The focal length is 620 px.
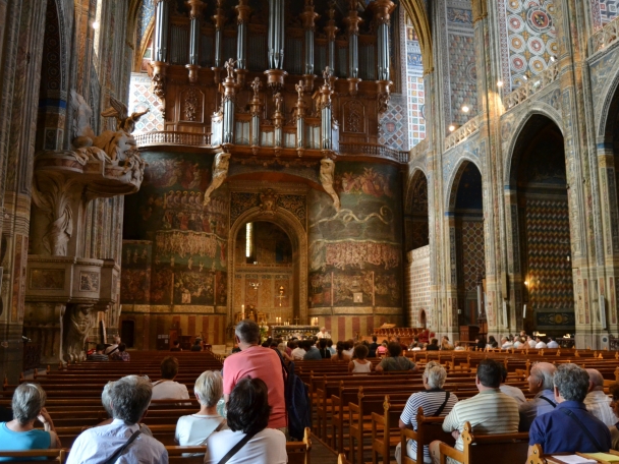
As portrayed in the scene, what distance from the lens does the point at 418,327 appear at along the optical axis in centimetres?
2864

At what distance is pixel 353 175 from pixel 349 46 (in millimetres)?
6981

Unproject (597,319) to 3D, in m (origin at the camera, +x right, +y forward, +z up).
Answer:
(8.00, 17.01, -2.42)

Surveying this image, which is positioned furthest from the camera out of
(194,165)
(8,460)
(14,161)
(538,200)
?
(194,165)

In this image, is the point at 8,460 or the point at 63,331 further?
the point at 63,331

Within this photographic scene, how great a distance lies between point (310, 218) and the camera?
30707 millimetres

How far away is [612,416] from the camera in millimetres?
4859

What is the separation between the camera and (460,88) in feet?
90.3

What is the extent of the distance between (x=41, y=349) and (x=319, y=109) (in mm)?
19209

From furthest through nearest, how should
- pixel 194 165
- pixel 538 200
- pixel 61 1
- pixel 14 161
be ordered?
pixel 194 165
pixel 538 200
pixel 61 1
pixel 14 161

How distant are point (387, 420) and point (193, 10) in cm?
2782

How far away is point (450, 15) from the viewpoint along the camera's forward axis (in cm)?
2824

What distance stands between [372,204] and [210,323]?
31.4 ft

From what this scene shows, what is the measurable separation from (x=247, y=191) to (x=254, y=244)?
184 inches

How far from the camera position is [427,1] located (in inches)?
1136

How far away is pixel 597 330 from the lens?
16.9m

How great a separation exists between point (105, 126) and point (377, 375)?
14.9m

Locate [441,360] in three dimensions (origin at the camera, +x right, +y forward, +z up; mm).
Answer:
(3048, 14186, -2976)

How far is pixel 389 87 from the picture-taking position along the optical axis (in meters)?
31.3

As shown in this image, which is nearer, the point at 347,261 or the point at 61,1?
the point at 61,1

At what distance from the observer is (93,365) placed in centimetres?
1060

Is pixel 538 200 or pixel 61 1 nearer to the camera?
pixel 61 1

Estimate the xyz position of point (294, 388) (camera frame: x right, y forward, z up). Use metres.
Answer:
(-0.11, 4.65, -1.18)
